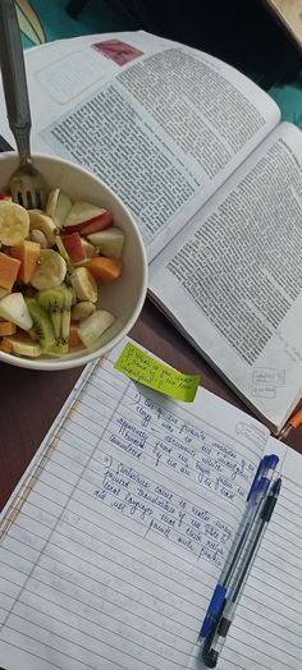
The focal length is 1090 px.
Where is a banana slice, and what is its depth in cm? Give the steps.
Location: (49, 270)
Edges: (40, 289), (56, 252)
Size in the image = sqrt((56 - 40)^2 + (289 - 252)^2) = 40 px
Actual size ≈ 2.8 cm
Depth = focal length * actual size / size in the image = 1090 * 2.8 / 40 = 76.3 cm
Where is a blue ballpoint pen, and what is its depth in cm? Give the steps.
Location: (239, 579)
Edges: (206, 665), (279, 478)
Size in the image = sqrt((279 - 206)^2 + (665 - 478)^2) = 201 px
Actual size ≈ 14.3 cm
Depth = focal length * actual size / size in the image = 1090 * 14.3 / 201 = 77.5 cm
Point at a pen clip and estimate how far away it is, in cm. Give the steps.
Location: (214, 611)
Edges: (204, 637), (222, 586)
Size in the image = sqrt((222 - 204)^2 + (637 - 586)^2) = 54 px
Actual size ≈ 3.8 cm
Depth = focal length * actual size / size in the image = 1090 * 3.8 / 54 = 76.7 cm
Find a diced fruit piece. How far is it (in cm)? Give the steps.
Location: (58, 311)
Edges: (55, 288), (64, 352)
Size in the image = sqrt((64 - 55)^2 + (352 - 288)^2) = 65 px
Actual size ≈ 4.4 cm
Depth = focal length * actual size / size in the image = 1090 * 4.4 / 65 = 73.8 cm
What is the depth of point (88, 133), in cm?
86.7
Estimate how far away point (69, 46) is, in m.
0.92
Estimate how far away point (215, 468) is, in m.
0.81
